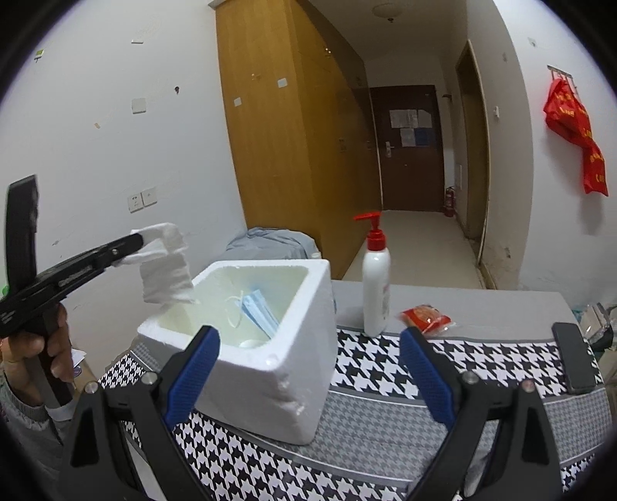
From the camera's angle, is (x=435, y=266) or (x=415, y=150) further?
(x=415, y=150)

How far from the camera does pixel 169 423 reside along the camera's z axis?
0.055 metres

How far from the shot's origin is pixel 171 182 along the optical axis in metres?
1.105

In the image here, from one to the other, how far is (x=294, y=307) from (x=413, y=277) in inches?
73.14

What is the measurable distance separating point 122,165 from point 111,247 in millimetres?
1082

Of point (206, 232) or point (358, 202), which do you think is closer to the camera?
point (206, 232)

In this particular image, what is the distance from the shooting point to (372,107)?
299.5cm

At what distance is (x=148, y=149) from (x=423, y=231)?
2.914m

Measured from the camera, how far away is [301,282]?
0.966 feet

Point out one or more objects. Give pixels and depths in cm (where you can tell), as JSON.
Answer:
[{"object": "houndstooth table cover", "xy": [386, 409], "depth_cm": 24.7}, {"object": "box", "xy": [293, 370], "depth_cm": 16.9}, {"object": "dark phone", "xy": [573, 357]}, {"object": "red snack packet", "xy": [424, 316], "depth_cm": 35.7}, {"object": "blue face mask", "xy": [257, 308], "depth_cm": 30.6}]

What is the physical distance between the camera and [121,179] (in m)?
0.827

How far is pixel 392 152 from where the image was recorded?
3220 millimetres

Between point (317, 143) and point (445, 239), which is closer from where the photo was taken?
point (317, 143)

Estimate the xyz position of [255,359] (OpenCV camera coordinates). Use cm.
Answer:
(-3.9, 7.0, 15.7)

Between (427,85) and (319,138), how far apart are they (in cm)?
269.8

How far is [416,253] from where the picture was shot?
2.209 m

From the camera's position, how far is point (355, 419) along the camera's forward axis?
9.57 inches

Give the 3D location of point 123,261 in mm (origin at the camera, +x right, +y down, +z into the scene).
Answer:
(-180, -1, 179)
